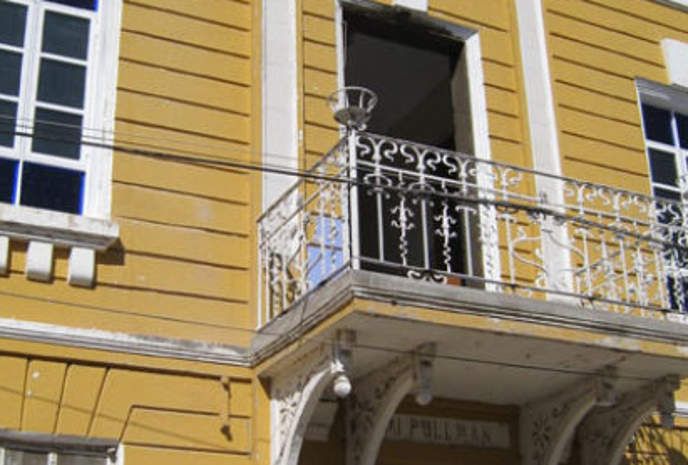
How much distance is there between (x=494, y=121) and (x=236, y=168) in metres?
2.68

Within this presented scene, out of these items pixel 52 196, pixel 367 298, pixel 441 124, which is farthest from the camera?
pixel 441 124

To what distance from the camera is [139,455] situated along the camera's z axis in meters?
7.94

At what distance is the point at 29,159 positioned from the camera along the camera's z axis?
8574 mm

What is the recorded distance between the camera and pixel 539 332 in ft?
25.8

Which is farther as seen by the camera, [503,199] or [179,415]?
[503,199]

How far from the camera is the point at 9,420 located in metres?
7.62

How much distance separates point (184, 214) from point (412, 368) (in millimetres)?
2240

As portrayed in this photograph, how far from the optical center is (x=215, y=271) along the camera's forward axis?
8731mm

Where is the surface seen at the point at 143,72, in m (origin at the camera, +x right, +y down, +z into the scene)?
(-1.63, -1.30, 9.11)

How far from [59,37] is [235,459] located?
146 inches

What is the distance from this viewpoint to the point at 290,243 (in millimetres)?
8475

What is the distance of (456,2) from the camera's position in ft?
35.7

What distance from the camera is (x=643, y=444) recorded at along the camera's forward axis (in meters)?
10.1

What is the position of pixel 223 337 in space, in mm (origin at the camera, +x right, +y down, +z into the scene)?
(-922, 801, 8564)

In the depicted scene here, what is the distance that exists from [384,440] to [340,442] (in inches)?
18.0

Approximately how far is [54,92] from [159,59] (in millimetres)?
911

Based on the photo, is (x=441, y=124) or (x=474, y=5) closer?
(x=474, y=5)

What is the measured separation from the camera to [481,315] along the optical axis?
25.1 feet

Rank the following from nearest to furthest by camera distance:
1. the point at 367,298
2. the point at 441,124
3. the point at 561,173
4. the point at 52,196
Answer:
the point at 367,298
the point at 52,196
the point at 561,173
the point at 441,124

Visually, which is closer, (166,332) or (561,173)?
(166,332)

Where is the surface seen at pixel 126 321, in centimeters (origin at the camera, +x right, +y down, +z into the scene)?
(-161, 66, 825)

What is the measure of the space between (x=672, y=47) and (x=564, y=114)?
1905mm
